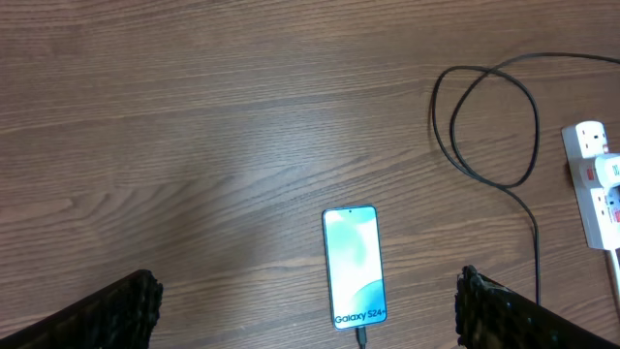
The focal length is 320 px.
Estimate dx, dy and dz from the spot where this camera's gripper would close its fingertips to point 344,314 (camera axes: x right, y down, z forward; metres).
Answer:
(0.045, 0.149, 0.317)

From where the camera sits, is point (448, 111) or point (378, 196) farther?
point (448, 111)

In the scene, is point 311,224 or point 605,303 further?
point 605,303

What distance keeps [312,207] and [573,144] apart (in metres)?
0.443

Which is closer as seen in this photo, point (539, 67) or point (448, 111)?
point (448, 111)

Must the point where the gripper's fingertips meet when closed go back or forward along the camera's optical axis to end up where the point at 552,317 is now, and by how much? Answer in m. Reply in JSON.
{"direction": "back", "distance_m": 0.030}

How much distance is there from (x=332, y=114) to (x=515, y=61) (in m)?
0.334

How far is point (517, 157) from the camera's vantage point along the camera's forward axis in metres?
0.501

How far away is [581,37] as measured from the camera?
1.807 ft

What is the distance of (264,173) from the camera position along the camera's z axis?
1.361ft

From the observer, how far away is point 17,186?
35.5 centimetres

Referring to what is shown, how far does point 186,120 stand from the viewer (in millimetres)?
400

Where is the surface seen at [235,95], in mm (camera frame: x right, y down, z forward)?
(-99, -105, 416)

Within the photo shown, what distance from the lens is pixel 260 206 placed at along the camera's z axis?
41.0 cm

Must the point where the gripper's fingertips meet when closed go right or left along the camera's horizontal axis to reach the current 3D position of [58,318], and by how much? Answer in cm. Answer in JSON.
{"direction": "left", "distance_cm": 5.1}

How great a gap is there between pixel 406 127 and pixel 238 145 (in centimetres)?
24.2

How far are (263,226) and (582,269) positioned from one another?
522 mm

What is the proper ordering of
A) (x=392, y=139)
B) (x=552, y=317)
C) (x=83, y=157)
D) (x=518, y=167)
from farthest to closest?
1. (x=518, y=167)
2. (x=392, y=139)
3. (x=83, y=157)
4. (x=552, y=317)

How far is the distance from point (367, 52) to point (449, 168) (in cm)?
21.0

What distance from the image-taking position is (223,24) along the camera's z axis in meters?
0.420

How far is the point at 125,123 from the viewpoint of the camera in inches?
15.14

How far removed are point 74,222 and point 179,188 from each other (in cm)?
12.3

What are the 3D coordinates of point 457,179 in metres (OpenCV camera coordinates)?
(0.221, 0.007, 0.474)

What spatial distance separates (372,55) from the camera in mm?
462

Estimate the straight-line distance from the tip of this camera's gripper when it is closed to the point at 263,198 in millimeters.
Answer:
322

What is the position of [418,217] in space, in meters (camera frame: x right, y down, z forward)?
(0.156, 0.061, 0.456)

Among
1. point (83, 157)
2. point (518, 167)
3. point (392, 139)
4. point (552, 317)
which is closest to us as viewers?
point (552, 317)
